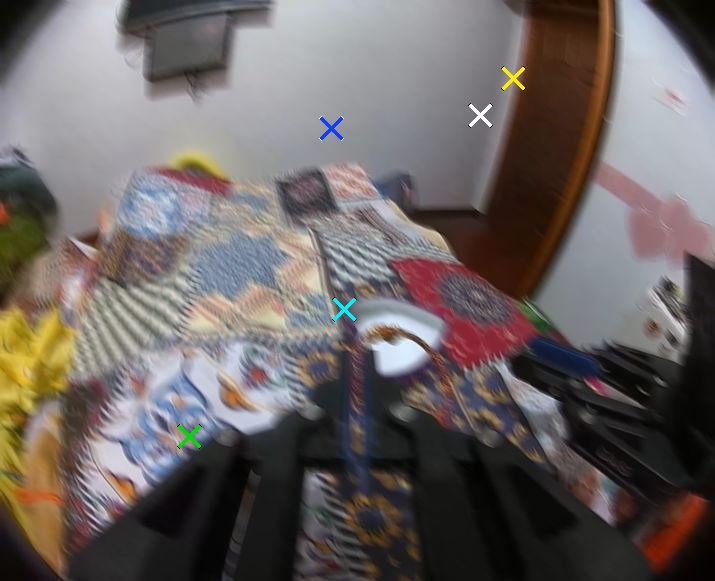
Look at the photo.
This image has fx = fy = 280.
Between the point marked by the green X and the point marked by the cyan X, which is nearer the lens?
The point marked by the green X is closest.
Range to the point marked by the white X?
1.532 m or so.
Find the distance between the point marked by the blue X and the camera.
It's 1.282 m away.
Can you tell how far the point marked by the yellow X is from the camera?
About 1.340 m.
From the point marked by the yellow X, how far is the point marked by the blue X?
Best guess: 1.474 m.
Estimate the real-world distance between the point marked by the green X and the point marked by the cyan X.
I get 0.211 m.
